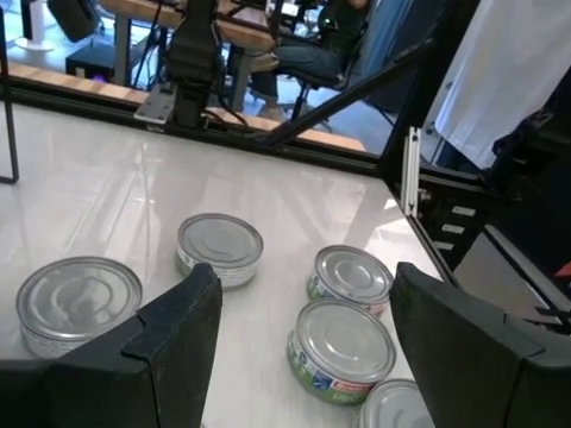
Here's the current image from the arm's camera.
Q1. depth from camera for the spot at pixel (125, 155)
A rough figure will do.
A1. 54 centimetres

Q2. Please report the distance between the lens and the spot at pixel (232, 228). A rough figure will do.
A2. 40 centimetres

Q3. Guess how far the spot at pixel (537, 18) is from the lens. A rough figure will do.
A3. 247 centimetres

Q4. What's the distance to the spot at pixel (280, 259) from the camera position? A rough figure will do.
A4. 44 centimetres

